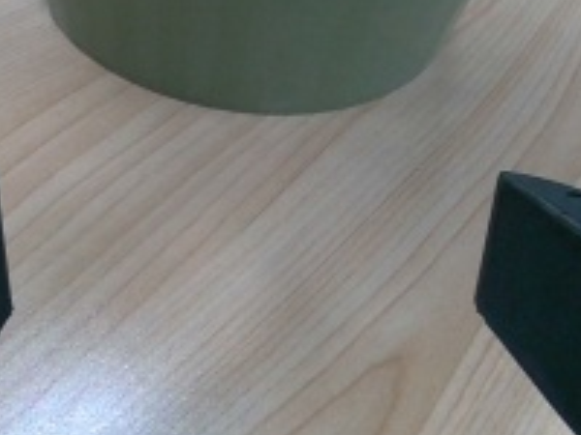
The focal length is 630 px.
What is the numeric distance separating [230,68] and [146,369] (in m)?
0.10

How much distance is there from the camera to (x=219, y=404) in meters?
0.15

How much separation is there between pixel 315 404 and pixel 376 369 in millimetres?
19

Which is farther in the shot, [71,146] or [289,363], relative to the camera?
[71,146]

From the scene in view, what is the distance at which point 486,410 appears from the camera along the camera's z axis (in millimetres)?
161

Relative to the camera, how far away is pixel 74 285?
0.16 metres

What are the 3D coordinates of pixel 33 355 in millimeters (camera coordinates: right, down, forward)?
(-62, 33, 145)

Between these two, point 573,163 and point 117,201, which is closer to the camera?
point 117,201

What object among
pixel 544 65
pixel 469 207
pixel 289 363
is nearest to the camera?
pixel 289 363

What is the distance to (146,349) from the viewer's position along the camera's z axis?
0.15 metres

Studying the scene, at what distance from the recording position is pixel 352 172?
20.2 cm

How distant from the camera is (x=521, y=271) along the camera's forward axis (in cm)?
10.2

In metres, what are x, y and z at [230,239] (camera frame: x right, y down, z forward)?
(-0.017, 0.006, 0.177)

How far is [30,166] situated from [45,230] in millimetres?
25

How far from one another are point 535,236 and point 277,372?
78mm

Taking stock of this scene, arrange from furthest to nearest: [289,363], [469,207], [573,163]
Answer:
1. [573,163]
2. [469,207]
3. [289,363]

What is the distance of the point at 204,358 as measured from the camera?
154 millimetres

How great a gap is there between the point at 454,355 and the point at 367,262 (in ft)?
0.11

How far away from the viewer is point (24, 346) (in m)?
0.15

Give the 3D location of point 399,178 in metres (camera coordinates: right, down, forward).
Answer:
(0.033, -0.012, 0.204)

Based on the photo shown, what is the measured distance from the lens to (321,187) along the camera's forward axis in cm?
19.6

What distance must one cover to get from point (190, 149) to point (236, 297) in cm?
5.4

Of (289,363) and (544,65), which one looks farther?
(544,65)
